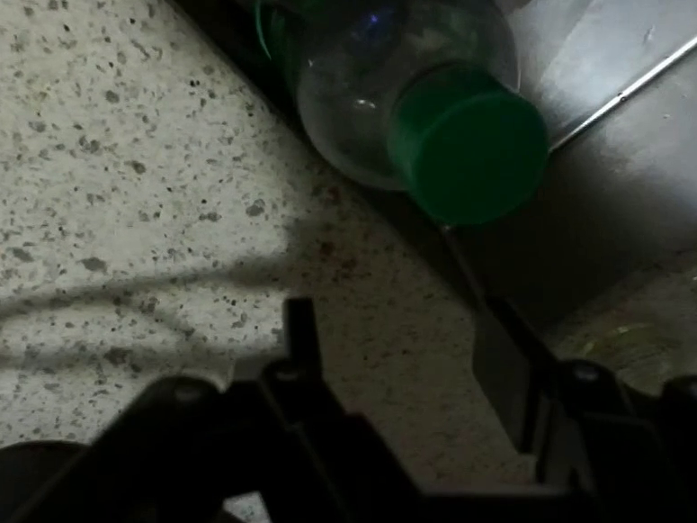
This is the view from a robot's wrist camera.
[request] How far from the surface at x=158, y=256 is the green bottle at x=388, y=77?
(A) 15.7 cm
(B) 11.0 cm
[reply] (A)
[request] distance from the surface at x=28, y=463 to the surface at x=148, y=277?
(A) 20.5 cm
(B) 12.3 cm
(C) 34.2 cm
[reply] (B)
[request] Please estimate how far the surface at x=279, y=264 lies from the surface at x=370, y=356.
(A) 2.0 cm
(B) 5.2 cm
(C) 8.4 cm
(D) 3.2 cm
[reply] (C)
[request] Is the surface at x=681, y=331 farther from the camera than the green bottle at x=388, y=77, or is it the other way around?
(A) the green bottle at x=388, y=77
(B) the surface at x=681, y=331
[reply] (B)
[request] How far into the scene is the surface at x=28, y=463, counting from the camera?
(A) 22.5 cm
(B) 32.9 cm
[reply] (B)
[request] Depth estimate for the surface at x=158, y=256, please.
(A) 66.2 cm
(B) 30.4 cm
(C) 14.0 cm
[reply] (B)
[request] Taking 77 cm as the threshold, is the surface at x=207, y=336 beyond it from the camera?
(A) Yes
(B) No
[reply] (B)
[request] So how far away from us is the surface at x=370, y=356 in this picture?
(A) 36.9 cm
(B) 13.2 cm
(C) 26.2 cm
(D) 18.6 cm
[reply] (A)
